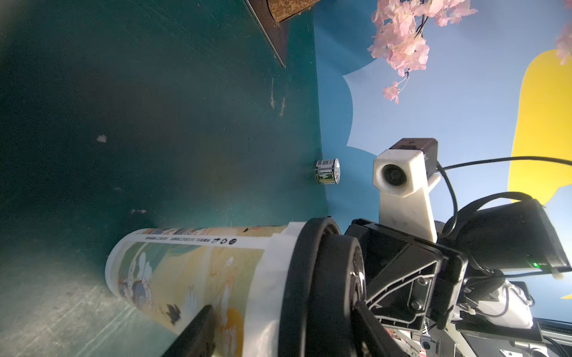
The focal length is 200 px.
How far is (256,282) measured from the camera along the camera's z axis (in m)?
0.083

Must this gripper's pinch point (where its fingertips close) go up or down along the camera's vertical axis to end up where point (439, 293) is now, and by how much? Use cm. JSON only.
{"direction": "down", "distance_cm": 2.8}

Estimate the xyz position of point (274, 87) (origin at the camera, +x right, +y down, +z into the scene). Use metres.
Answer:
(-0.016, -0.167, 0.363)

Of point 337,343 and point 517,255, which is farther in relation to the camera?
point 517,255

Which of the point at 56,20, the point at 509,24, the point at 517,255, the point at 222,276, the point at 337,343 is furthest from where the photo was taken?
the point at 509,24

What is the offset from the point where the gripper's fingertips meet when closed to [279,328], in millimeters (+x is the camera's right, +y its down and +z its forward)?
(-1, -3, -24)

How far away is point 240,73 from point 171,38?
0.337 ft

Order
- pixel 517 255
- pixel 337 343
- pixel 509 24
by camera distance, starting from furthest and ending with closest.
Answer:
pixel 509 24
pixel 517 255
pixel 337 343

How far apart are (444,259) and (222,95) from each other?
0.923ft

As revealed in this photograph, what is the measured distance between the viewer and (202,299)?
3.64 inches

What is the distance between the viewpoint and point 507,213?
0.177m

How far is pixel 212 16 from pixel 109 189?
21.6cm

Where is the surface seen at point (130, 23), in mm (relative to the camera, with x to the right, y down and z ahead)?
(-126, -126, 166)

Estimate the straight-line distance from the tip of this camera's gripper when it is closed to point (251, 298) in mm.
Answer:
22

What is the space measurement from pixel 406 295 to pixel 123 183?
241mm

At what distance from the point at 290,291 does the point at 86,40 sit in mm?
206

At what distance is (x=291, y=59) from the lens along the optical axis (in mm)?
421

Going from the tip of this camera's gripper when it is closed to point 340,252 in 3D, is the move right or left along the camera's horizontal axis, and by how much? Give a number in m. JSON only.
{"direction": "right", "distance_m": 0.024}

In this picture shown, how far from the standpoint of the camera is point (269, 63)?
0.350m

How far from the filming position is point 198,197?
0.740 feet

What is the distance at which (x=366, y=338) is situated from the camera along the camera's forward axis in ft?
0.240

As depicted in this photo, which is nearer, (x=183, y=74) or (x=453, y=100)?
(x=183, y=74)

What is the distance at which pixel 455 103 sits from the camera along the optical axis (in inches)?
19.06

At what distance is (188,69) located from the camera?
21.2cm

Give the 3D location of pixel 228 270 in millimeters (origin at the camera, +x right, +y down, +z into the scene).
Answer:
(-25, 36, 92)

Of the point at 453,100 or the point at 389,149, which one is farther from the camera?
the point at 453,100
